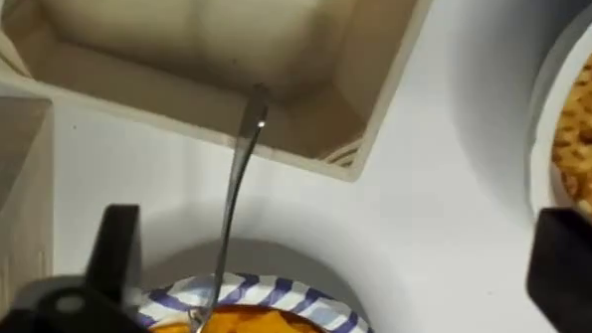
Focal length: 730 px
Query: Distance of the surface at 328,329 from the lens (centimeters)? No need to be exact. Just the number.
Result: 31
Query: Range to the surface at 307,195 (centimeters)? No need to be exact. Just the number.
Result: 32
Query: Please tell me the depth of the surface at 499,32 as seen from the camera. I need it in centimeters. No need to be exact. Just the number.
Result: 30
Query: How far is the surface at 336,141 from where the picture was taken (centimeters)? No need to be exact. Just the number.
Result: 25
Query: What depth would a depth sensor at the camera report for the surface at 250,228 (centimeters)? No need to be exact. Just the number.
Result: 32
Query: Can you measure the surface at 250,228 to the surface at 307,195 (centimeters)? No need to be exact. Just the number.
Result: 3
Query: Could you tell me how far apart the surface at 499,32 and the surface at 181,210 really are (centimeters)? No need to be exact. Just the number.
Result: 15
